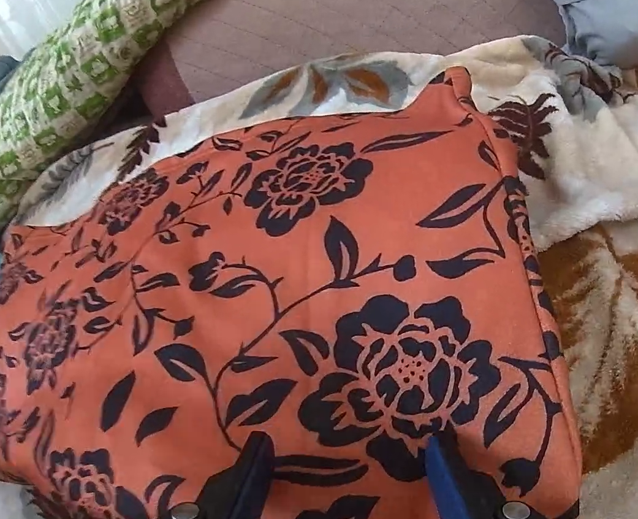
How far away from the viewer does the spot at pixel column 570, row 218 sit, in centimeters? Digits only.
17.3
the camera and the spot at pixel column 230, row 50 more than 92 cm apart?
no
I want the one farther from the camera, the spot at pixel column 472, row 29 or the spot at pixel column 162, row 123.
spot at pixel column 162, row 123
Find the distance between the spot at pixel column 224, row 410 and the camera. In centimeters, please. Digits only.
12.7
